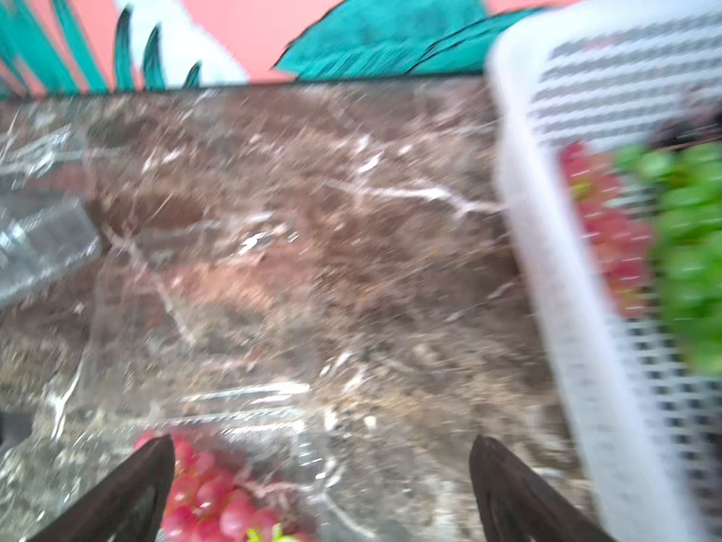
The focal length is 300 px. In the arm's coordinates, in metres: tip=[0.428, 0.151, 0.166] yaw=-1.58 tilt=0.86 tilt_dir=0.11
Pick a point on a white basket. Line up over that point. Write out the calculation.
White basket: pixel (592, 68)
Where the gripper would land: (346, 429)
Offset right in the image ≈ 0.181 m
Offset up in the image ≈ 0.219 m
Image right, in the arm's axes = (cos(yaw), sin(yaw)) = (cos(-1.58), sin(-1.58)) = (-0.009, -1.000)
Image up, in the arm's axes = (-sin(yaw), cos(yaw)) = (1.000, -0.009)
Move = offset right · image right + offset up · image up = 0.181 · (-0.009, -1.000) + 0.219 · (1.000, -0.009) = (0.217, -0.183) m
Goal = tip + move = (0.428, 0.151) + (0.217, -0.183) = (0.645, -0.032) m
Length of the move = √(0.217² + (-0.183)²) = 0.284 m
Lined up before the move (within 0.02 m)? 0.284 ≥ 0.02, so no
